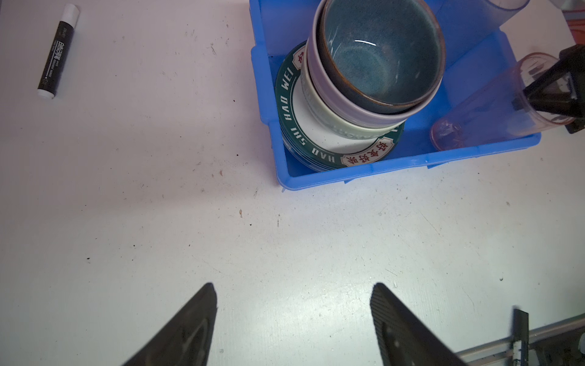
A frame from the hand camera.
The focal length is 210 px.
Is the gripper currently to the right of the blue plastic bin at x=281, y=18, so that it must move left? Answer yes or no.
Yes
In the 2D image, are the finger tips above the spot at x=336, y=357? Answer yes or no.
Yes.
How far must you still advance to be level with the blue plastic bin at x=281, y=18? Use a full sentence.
The approach-axis offset between the TCP and the blue plastic bin at x=281, y=18 is 29cm.
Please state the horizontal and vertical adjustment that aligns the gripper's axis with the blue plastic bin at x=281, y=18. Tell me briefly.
Move the gripper 1cm to the left and 15cm up.
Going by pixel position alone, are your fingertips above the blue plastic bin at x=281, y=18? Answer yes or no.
No.
